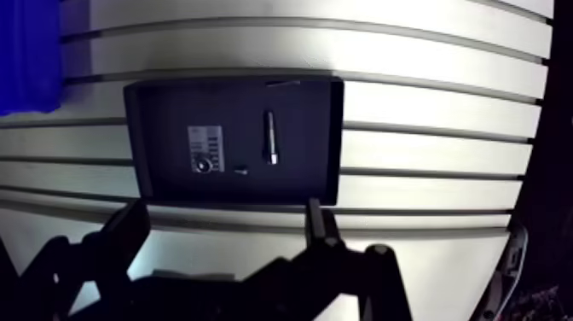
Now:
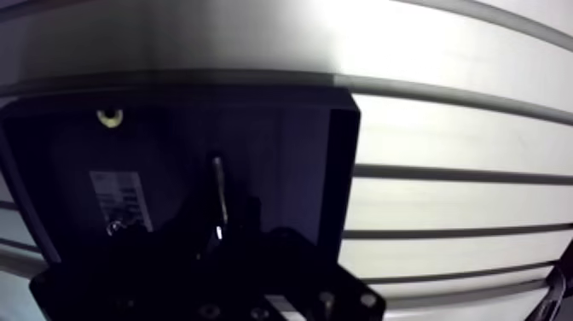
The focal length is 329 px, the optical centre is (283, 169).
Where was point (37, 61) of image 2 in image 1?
[160, 58]
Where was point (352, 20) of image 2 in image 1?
[340, 42]
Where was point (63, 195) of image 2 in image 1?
[162, 146]
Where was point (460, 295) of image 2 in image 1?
[434, 232]
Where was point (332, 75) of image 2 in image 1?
[331, 71]
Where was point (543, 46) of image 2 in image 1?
[455, 47]
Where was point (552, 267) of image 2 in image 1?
[509, 216]
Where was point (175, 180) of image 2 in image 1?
[244, 130]
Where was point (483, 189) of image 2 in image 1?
[431, 141]
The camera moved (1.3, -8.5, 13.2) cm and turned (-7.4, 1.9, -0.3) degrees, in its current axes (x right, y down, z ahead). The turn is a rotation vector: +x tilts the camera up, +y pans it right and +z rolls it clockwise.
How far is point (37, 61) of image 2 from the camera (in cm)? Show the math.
In image 1: (160, 58)
Lens distortion: too large to triangulate
Depth by eye ≈ 14.5 cm
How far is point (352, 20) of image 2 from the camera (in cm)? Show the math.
In image 1: (340, 42)
Lens distortion: too large to triangulate
Depth by eye ≈ 14.0 cm
